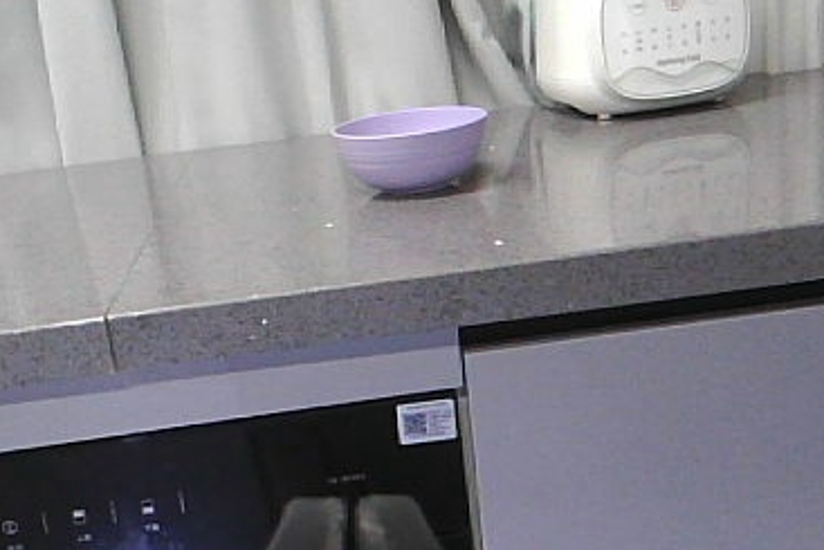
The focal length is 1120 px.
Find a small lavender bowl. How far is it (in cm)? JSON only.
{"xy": [403, 151], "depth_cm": 90.3}
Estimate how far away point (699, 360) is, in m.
0.764
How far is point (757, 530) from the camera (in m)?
0.809
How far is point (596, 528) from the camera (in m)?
0.803
